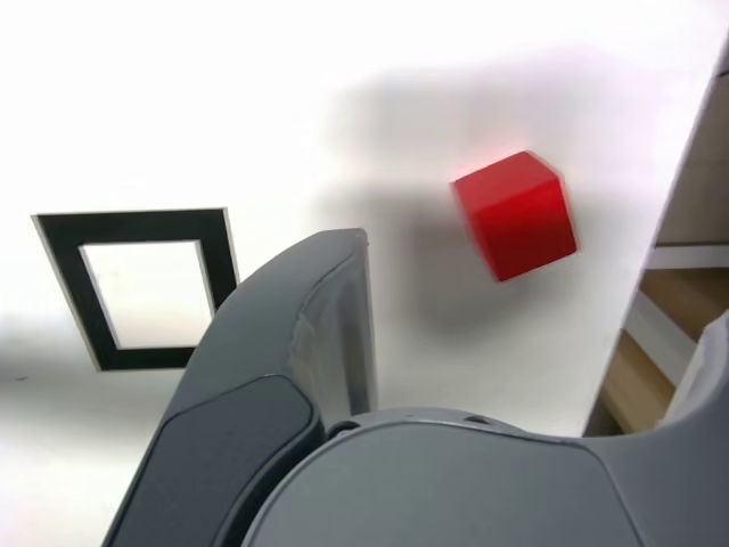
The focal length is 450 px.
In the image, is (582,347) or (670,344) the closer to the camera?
(582,347)

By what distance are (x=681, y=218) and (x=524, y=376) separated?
3.110 feet

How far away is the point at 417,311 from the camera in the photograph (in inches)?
10.29

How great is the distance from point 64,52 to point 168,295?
0.125 meters

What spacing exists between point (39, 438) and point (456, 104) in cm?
34.4

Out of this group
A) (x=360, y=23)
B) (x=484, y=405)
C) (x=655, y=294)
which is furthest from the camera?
(x=655, y=294)

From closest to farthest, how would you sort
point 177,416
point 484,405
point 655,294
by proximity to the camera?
1. point 177,416
2. point 484,405
3. point 655,294

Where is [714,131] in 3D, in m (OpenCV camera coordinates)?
(0.720, -0.290, 0.896)

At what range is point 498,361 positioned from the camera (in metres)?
0.283

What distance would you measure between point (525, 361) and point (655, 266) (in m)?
0.925

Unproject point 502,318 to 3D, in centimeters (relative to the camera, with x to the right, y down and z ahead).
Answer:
(8.5, 2.6, 26.6)

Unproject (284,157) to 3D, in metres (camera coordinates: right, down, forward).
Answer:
(-0.037, -0.056, 0.213)

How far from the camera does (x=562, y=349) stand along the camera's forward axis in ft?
0.915

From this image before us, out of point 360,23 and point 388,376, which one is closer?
point 360,23

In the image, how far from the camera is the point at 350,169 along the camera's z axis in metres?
0.217

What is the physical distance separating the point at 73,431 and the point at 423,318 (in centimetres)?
25.2

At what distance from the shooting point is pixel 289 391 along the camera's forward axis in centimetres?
7.4

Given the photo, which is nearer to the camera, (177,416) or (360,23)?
(177,416)

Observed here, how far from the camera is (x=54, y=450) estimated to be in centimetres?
31.2

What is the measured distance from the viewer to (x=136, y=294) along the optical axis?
0.817 ft

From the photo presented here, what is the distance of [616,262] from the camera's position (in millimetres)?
248

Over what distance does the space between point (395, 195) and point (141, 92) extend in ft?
0.412

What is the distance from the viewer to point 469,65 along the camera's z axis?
0.639ft
